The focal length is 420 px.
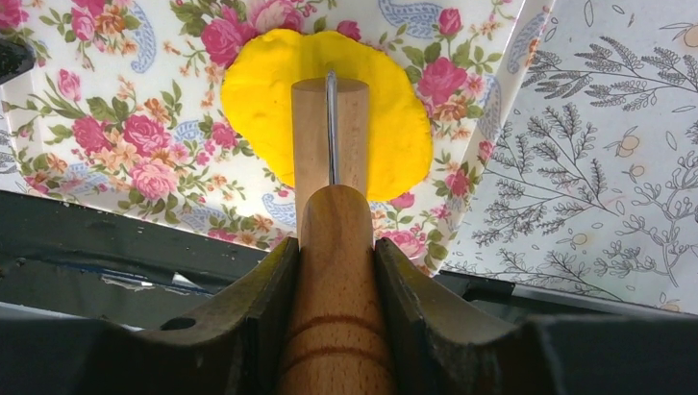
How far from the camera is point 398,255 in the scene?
12.4cm

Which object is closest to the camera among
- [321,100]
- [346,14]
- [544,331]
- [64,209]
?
[544,331]

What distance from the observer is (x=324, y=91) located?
0.656 feet

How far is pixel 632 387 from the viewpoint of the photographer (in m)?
0.031

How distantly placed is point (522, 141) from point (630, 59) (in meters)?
0.067

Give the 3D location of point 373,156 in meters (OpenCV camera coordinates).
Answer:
(0.014, -0.025, 0.250)

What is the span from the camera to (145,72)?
0.247 metres

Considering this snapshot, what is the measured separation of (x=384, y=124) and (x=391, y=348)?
0.508ft

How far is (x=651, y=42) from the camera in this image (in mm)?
217

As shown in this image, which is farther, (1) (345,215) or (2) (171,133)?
(2) (171,133)

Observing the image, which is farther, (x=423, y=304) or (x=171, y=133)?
(x=171, y=133)

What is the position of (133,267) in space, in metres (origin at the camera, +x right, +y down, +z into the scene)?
(-0.175, 0.057, 0.330)

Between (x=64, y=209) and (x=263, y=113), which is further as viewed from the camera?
(x=64, y=209)

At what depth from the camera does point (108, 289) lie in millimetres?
343

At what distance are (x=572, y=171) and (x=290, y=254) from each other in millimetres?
204

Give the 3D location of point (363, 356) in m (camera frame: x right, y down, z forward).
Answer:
(0.003, 0.037, 0.096)

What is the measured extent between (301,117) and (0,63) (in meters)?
0.181

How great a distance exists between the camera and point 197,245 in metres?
0.314

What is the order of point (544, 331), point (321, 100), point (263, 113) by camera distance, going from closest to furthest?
point (544, 331) < point (321, 100) < point (263, 113)

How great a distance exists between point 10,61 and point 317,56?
0.180 m

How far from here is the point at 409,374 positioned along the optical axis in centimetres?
8.5

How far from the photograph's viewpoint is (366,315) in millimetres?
108

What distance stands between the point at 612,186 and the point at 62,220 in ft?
1.277
